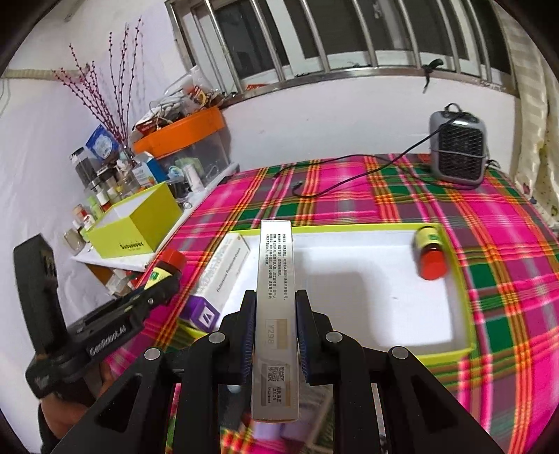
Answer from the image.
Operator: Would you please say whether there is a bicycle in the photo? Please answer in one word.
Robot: No
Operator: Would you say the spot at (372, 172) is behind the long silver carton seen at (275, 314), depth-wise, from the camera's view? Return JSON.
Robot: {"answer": true}
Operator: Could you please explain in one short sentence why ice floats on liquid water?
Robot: Ice floats because it is less dense than liquid water.
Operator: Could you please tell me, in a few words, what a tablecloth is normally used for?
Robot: Covering and protecting a table
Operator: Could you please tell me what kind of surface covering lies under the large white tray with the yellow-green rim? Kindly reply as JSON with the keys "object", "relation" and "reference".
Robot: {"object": "plaid tablecloth", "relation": "under", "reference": "white tray with yellow-green rim"}
